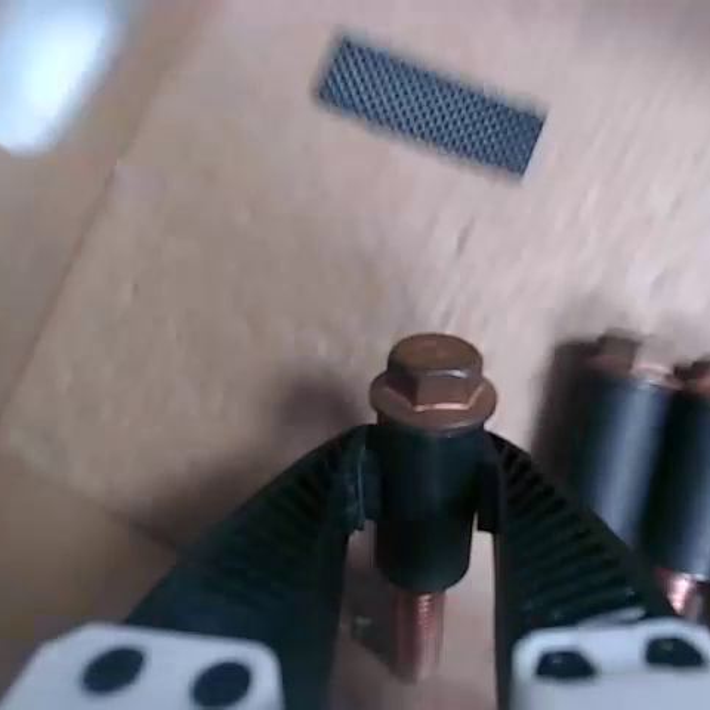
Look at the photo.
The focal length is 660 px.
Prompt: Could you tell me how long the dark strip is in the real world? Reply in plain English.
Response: The physical length of the dark strip comes to roughly 5.0 centimeters.

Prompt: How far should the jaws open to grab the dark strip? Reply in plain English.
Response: In reality, the dark strip is 1.7 centimeters wide.

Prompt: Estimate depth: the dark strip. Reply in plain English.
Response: The camera sees the dark strip at a depth of 14.6 centimeters.

